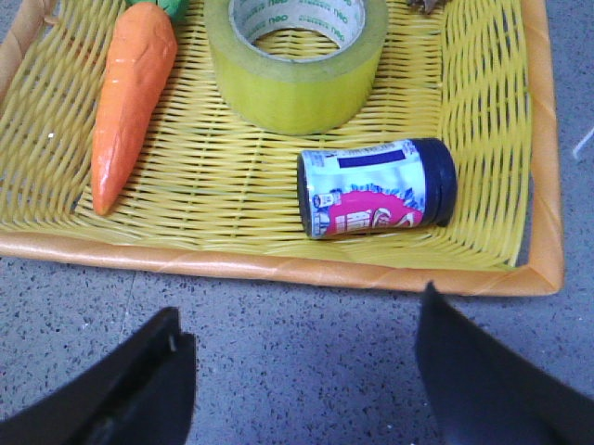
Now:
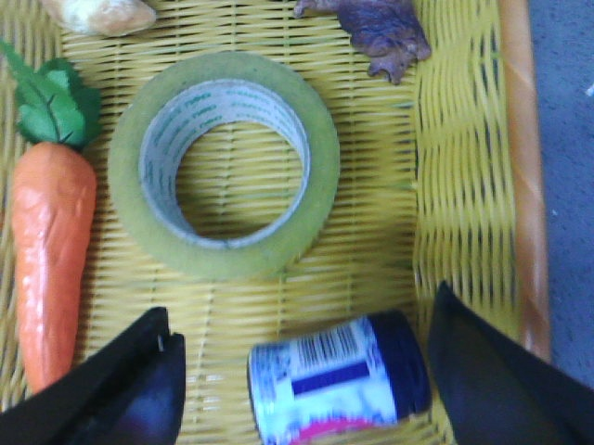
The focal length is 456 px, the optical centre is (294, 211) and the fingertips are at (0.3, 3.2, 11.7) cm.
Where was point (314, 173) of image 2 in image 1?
[367, 25]
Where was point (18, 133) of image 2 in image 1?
[123, 2]
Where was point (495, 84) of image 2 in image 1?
out of view
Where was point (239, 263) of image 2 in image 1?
[303, 73]
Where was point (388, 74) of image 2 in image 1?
[423, 4]
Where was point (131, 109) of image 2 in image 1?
out of view
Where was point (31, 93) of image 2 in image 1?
out of view
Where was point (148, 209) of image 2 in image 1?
[232, 31]
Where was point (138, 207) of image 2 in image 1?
[225, 29]
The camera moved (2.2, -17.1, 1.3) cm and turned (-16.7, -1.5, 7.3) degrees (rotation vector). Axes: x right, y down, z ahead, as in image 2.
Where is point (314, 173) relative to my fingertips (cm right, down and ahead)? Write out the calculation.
Match in image 1: (367, 25)
Lens distortion: small
Without the rotation = (367, 25) rotated by (16.7, 1.5, -7.3) degrees = (356, -169)
Shift in y = -169 - 173 = -342 px
Pixels from centre = -169 - 211 = -380 px
Depth = (focal length · move down - pixels from centre · move ahead) / shift = (456 · (-17.1) - (-380) · 1.3) / (-342) = (-7797.6 - (-494)) / (-342) = -7303.6 / (-342) = 21.4 cm
Right of the camera = (x - centre x) · depth / focal length = (314 - 294) · 21.4 / 456 = 0.9 cm
Down from the camera = (y - centre y) · depth / focal length = (173 - 211) · 21.4 / 456 = -1.8 cm
Offset = (right, down, depth) - fingertips = (0.9, -1.8, 21.4) - (0.3, 3.2, 11.7) = (0.6, -5.0, 9.7) cm
If I closed now, would that point be between the fingertips? no
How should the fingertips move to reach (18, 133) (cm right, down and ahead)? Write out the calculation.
Match in image 1: (123, 2)
Lens distortion: small
Without the rotation = (123, 2) rotated by (16.7, 1.5, -7.3) degrees = (65, -156)
Shift in y = -156 - 133 = -289 px
Pixels from centre = -156 - 211 = -367 px
Depth = (focal length · move down - pixels from centre · move ahead) / shift = (456 · (-17.1) - (-367) · 1.3) / (-289) = (-7797.6 - (-477.1)) / (-289) = -7320.5 / (-289) = 25.3 cm
Right of the camera ≈ -15.1 cm
Down from the camera ≈ -4.3 cm
Offset = (right, down, depth) - fingertips = (-15.1, -4.3, 25.3) - (0.3, 3.2, 11.7) = (-15.4, -7.5, 13.6) cm
If I closed now, would that point be between the fingertips? no
